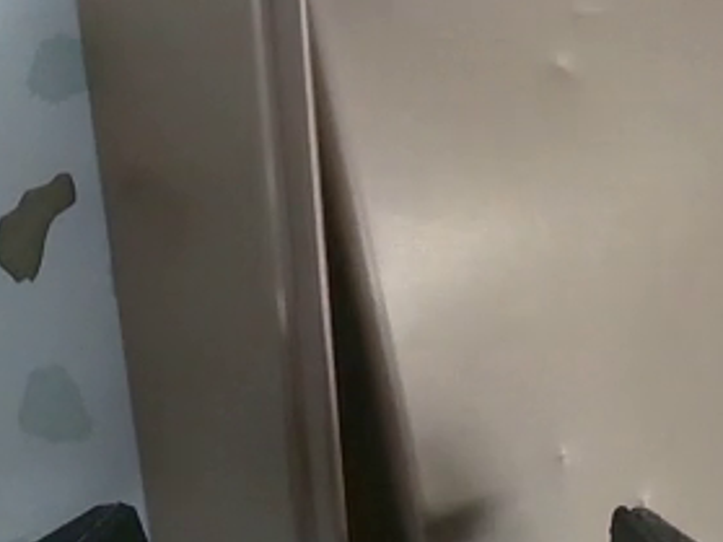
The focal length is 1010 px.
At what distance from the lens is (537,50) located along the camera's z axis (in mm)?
144

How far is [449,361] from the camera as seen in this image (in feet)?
0.456

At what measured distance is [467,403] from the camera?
0.142 metres

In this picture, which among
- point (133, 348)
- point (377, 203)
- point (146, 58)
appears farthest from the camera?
point (133, 348)

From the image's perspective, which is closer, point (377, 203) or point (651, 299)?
point (377, 203)

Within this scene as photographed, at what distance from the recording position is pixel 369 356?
0.437 feet

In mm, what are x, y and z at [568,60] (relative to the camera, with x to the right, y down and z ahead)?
(30, -30, 147)

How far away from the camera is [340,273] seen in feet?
0.432

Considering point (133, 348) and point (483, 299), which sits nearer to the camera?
point (483, 299)

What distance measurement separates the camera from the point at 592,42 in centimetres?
15.0

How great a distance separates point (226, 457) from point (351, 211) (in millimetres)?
51

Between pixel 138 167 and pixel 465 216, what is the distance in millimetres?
55

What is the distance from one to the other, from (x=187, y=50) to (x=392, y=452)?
6.2 cm

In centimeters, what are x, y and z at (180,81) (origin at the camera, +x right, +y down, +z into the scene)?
(-2.5, -2.6, 14.6)

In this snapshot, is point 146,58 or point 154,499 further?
point 154,499

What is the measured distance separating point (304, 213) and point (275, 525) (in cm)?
4.9

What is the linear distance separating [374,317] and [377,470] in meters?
0.023

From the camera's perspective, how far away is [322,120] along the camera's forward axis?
0.415ft

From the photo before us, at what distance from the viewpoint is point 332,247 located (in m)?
0.131

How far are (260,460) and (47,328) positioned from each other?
50 mm

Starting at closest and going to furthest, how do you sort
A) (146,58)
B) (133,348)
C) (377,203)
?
(377,203), (146,58), (133,348)

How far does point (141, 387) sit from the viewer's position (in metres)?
0.180

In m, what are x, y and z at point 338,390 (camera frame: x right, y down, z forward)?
(-0.003, 0.017, 0.140)
